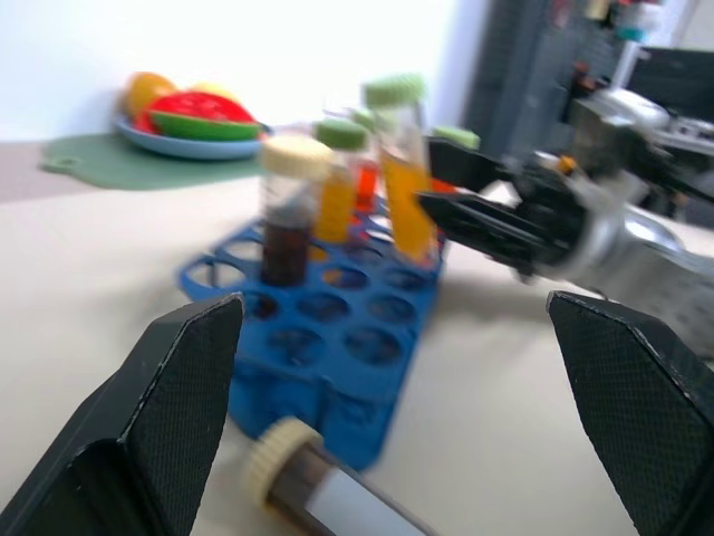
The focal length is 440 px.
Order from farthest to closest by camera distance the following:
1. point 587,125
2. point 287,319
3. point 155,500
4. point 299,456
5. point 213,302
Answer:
point 587,125 → point 287,319 → point 299,456 → point 213,302 → point 155,500

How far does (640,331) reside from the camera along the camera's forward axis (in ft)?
0.24

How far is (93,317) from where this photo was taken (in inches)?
9.98

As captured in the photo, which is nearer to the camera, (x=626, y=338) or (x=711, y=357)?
(x=626, y=338)

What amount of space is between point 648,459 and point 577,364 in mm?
23

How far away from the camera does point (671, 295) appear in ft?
0.92

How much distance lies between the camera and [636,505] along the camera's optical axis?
71 mm

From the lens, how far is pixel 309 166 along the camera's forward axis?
0.20 metres

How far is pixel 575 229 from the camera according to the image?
26.8 cm

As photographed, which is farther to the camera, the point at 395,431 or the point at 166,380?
the point at 395,431

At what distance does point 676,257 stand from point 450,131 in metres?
0.17

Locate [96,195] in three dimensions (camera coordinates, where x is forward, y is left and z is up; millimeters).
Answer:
(409, 244, 69)

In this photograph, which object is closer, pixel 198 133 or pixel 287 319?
pixel 287 319

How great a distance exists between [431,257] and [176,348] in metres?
0.24

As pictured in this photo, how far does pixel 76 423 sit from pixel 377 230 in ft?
0.92

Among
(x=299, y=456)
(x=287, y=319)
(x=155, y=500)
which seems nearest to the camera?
(x=155, y=500)

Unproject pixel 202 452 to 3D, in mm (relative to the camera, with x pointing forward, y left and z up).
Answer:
(78, 27, -33)

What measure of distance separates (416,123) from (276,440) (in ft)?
0.58

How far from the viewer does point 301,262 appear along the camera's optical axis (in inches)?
9.24

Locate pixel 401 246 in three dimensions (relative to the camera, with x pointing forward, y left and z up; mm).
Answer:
(287, -29, 15)

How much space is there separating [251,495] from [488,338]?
19.2cm

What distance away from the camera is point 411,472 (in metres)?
0.20

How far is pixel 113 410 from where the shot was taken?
6.0 cm
